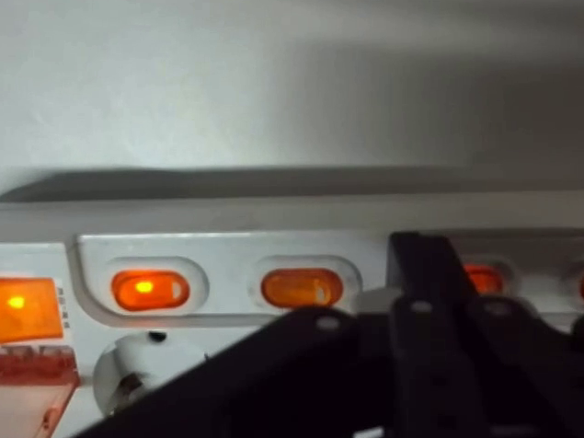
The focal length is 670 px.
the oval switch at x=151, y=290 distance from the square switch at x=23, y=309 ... 1.5 inches.
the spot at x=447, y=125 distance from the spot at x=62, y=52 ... 4.6 inches.
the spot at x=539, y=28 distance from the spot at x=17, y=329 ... 6.7 inches.
